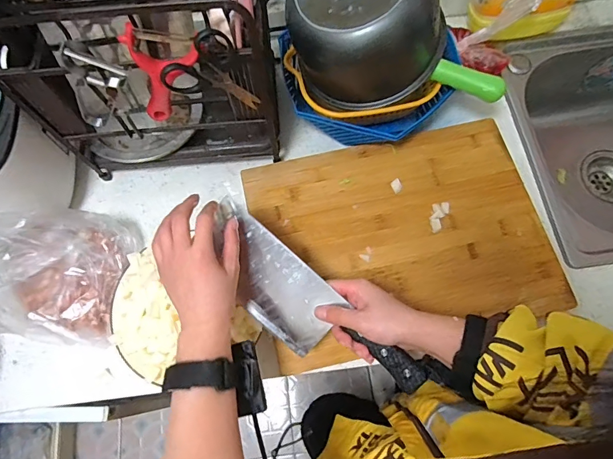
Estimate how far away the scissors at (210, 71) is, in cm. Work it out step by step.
Opposite edges: (160, 78), (261, 101)
Real size across the view: about 10.5 cm
Size in the image = sqrt((261 - 160)^2 + (101 - 78)^2) = 104 px
Focal length: about 410 px
Depth = focal length * real size / size in the image = 410 * 10.5 / 104 = 41.4 cm
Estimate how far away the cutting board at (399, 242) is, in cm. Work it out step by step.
Opposite edges: (250, 212), (537, 212)
Real size across the view: about 38.5 cm
Size in the image = 537 - 250 = 287 px
Depth = focal length * real size / size in the image = 410 * 38.5 / 287 = 55.0 cm
